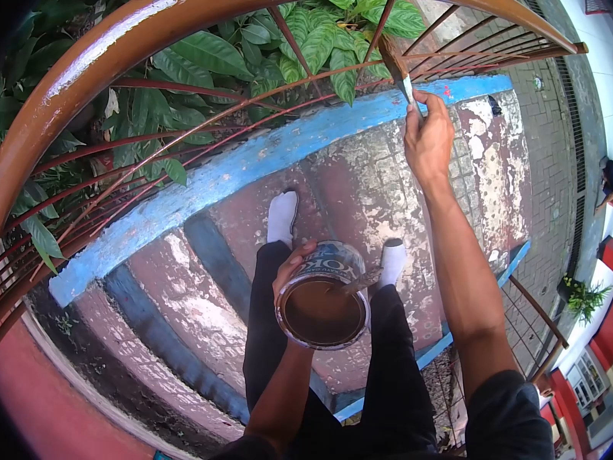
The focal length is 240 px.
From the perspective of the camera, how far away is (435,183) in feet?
0.958

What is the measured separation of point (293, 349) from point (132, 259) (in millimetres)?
766

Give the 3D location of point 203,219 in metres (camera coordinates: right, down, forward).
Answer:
(-0.367, -0.035, 0.786)

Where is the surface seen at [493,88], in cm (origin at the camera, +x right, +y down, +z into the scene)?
(118.5, -91.8, 94.6)

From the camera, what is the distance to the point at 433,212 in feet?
0.987

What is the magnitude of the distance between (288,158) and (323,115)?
19.1 cm

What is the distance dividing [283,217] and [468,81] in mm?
1238

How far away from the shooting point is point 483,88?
3.014 feet

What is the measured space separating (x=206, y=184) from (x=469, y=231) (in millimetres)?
683

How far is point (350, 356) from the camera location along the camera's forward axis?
1.073m

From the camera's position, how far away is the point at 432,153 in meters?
0.286

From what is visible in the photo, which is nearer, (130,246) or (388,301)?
(130,246)

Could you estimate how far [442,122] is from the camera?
0.882ft

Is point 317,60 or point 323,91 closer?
point 317,60

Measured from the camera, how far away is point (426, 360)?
4.001 feet

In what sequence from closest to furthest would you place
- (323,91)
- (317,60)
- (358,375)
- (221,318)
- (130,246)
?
(317,60)
(130,246)
(221,318)
(323,91)
(358,375)

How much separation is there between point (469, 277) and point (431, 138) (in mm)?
202

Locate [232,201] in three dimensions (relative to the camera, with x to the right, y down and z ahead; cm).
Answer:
(-26.5, -10.1, 80.8)

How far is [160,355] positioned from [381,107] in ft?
4.321

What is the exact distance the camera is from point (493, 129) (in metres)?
1.057

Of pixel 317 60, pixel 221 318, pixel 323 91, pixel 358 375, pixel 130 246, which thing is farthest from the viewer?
pixel 358 375

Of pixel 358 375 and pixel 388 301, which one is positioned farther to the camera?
pixel 358 375

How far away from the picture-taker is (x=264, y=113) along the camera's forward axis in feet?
2.324
